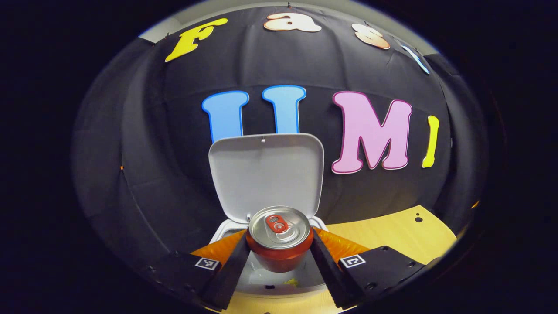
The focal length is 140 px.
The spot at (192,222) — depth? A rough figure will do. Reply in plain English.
It's roughly 554 millimeters from the lens.

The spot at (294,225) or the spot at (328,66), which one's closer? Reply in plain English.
The spot at (294,225) sits closer.

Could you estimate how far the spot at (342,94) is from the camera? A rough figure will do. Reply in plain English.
It's about 358 millimeters away.

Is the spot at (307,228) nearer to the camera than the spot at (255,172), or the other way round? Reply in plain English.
The spot at (307,228), it seems.

